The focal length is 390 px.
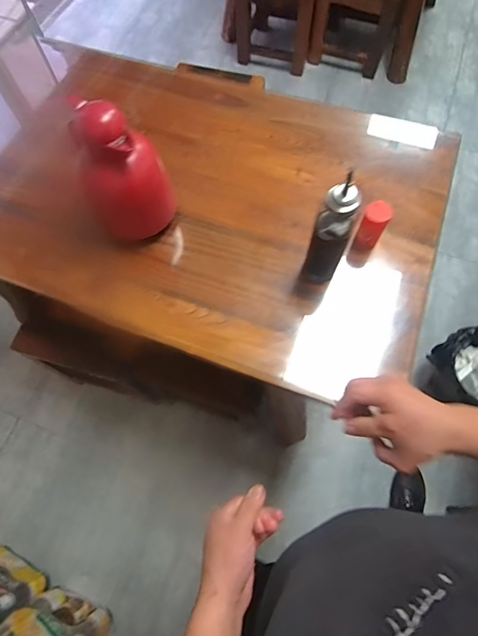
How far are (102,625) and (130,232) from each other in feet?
3.798

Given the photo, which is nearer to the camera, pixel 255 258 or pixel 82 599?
pixel 255 258

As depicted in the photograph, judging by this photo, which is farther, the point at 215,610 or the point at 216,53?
the point at 216,53

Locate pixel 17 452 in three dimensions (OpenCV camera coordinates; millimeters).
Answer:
(-815, 492, 1437)

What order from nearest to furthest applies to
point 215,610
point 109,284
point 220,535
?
point 215,610 < point 220,535 < point 109,284

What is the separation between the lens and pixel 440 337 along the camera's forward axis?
159.9cm

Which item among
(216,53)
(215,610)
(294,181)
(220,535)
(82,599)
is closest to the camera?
(215,610)

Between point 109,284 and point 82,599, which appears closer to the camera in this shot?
point 109,284

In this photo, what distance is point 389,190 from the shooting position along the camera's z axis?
850 millimetres

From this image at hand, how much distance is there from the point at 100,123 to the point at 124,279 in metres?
0.288

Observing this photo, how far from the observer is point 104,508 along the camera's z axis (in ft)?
4.564

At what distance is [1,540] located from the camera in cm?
132.3

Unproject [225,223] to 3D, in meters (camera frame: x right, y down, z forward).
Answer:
(-0.030, -0.203, 0.831)

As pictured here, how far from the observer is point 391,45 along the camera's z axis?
2.012 meters

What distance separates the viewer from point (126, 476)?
1.421 metres

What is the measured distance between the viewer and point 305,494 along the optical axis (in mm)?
1314

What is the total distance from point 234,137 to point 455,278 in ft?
4.074

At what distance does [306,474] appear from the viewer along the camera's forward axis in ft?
4.362

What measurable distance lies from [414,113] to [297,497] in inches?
74.43

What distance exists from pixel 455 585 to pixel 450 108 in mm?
2431

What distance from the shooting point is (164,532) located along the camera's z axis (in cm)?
136.8

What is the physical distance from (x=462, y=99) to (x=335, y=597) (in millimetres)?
2527

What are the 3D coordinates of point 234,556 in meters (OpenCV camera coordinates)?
(-0.005, 0.251, 0.415)
